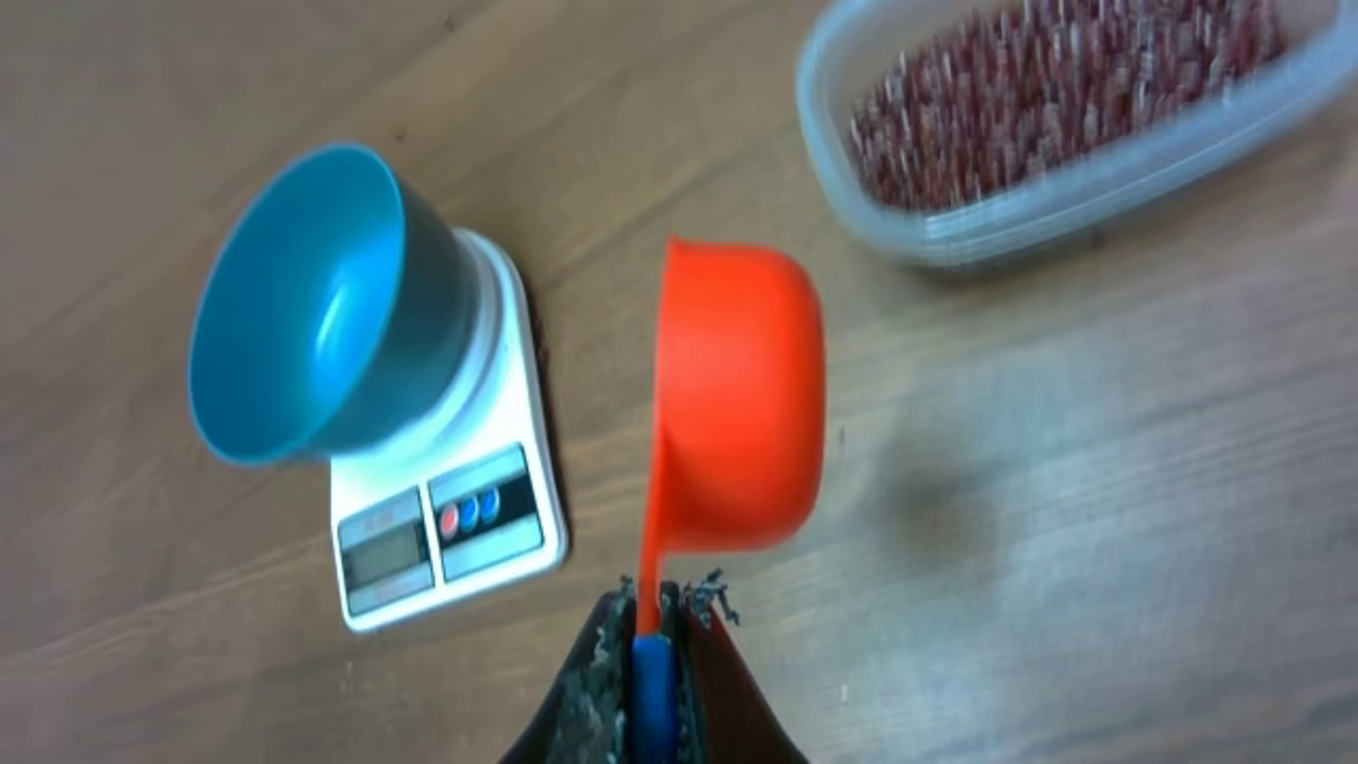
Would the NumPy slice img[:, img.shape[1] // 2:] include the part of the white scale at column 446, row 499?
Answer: No.
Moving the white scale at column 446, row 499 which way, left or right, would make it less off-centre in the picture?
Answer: Right.
